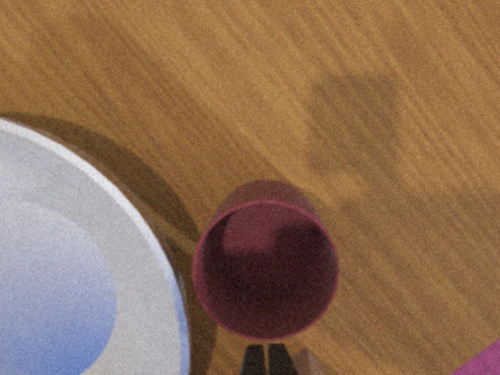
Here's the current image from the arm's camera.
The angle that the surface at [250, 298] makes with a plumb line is 1°.
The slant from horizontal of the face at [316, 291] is 90°.
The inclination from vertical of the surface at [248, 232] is 90°.
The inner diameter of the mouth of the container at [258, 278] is 0.052 m.
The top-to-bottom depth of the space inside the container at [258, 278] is 0.048 m.
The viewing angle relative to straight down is 10°.
